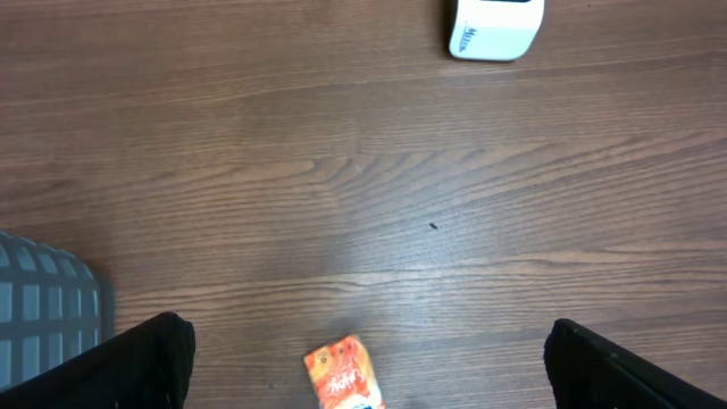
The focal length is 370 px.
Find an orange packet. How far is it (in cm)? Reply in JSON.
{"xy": [339, 367], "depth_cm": 32.2}
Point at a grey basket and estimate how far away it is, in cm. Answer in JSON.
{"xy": [57, 297], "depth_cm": 26.1}
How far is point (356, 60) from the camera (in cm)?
42.7
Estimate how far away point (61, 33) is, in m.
0.427
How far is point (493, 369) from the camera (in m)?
0.351
